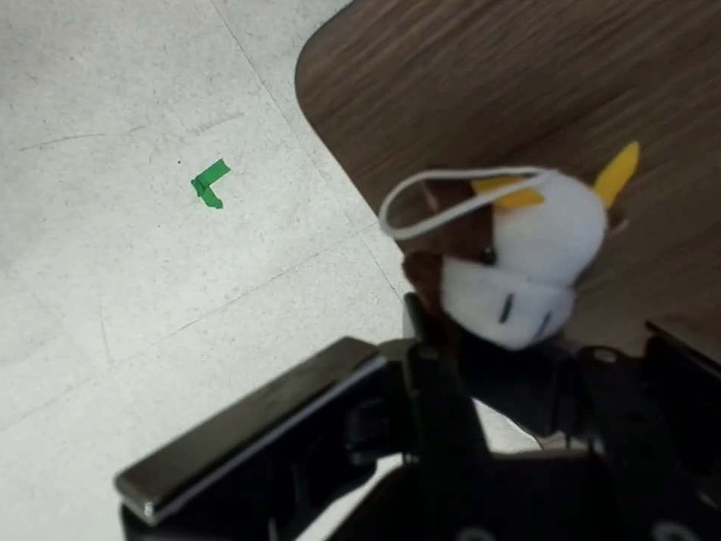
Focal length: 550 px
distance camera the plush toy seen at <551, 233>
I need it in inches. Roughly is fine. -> Its depth is about 5 inches.
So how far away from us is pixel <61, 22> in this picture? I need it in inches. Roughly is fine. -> Close to 33 inches.
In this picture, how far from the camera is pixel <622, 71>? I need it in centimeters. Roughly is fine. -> Pixel <622, 71> sits about 15 centimeters away.
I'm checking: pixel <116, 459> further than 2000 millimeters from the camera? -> nope
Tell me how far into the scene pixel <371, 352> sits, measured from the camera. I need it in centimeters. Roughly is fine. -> Estimated at 12 centimeters.
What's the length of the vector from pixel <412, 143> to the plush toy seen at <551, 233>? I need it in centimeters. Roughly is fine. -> I get 5 centimeters.
